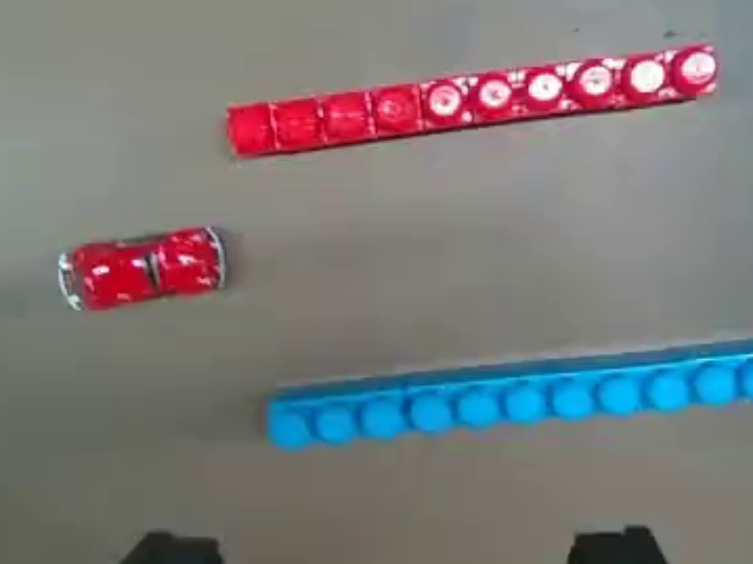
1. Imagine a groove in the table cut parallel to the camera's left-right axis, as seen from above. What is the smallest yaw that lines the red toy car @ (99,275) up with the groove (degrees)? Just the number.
9
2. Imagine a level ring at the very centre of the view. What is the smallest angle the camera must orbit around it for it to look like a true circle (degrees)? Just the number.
12
